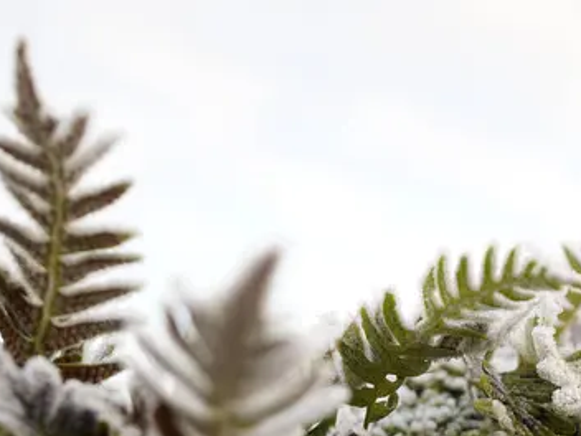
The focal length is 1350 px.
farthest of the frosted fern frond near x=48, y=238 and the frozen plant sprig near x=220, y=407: the frosted fern frond
